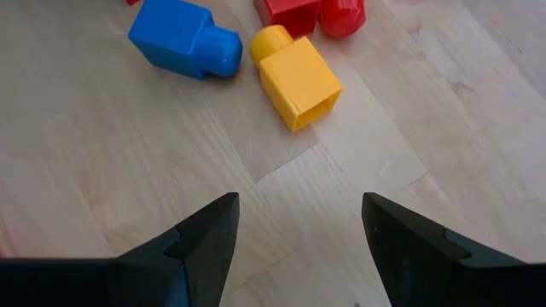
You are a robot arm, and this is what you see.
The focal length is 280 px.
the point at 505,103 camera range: 0.178 m.
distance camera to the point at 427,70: 0.183 m.
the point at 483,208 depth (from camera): 0.165 m.
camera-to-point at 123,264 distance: 0.039 m.
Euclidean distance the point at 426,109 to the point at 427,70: 0.028 m.
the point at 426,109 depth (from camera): 0.177 m.
